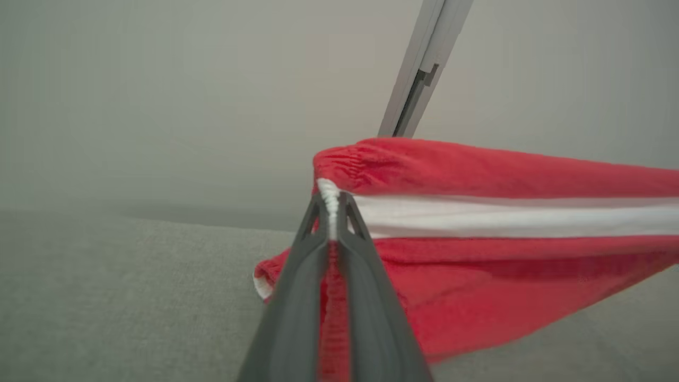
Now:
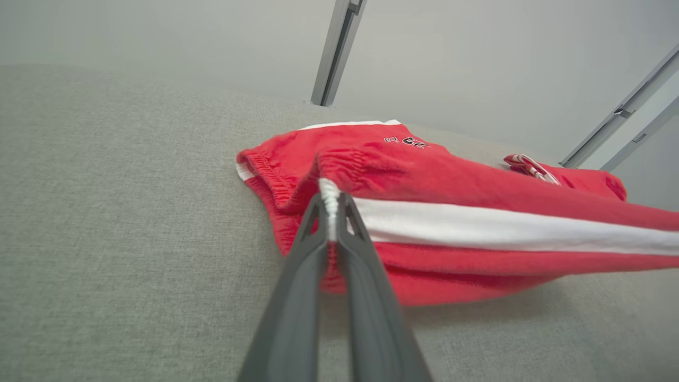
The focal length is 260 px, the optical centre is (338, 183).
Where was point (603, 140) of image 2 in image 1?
out of view
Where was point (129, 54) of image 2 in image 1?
[150, 148]
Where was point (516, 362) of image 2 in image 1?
out of view
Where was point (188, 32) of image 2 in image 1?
[220, 124]
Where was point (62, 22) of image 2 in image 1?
[73, 113]
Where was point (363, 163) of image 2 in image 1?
moved
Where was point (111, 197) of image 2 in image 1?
out of view
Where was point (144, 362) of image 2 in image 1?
out of view
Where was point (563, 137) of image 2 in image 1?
out of view
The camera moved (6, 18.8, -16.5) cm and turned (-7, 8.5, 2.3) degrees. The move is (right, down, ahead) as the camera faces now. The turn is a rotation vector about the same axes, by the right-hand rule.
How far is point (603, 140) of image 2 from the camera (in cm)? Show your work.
In image 1: out of view, so can't triangulate
Depth: about 90.3 cm
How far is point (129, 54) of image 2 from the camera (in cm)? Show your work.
In image 1: (150, 148)
Lens distortion: too large to triangulate
Depth: about 56.3 cm
